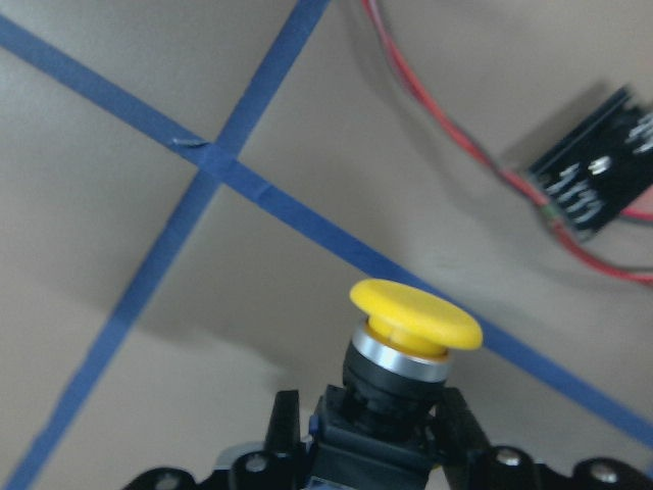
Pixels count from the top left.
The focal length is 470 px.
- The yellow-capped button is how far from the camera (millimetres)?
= 130
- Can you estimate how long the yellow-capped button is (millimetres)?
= 39
